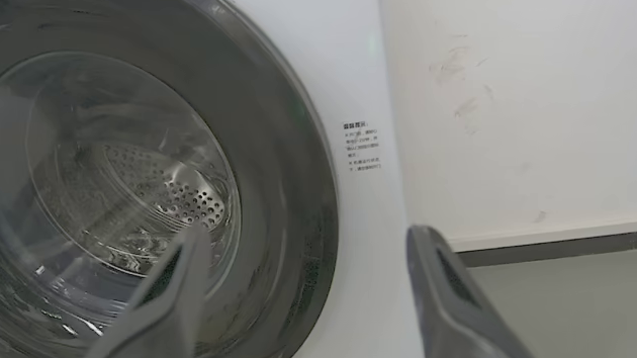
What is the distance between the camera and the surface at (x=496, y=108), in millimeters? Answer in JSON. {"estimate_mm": 1024}
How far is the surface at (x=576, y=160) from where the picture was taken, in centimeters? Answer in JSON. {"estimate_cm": 104.2}
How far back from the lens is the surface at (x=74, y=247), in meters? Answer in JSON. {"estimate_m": 0.588}
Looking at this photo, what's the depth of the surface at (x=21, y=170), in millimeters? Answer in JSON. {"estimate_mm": 545}
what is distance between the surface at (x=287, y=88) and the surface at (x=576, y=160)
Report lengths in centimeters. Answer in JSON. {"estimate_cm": 84.4}
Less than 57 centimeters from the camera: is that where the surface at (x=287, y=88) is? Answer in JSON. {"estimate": true}
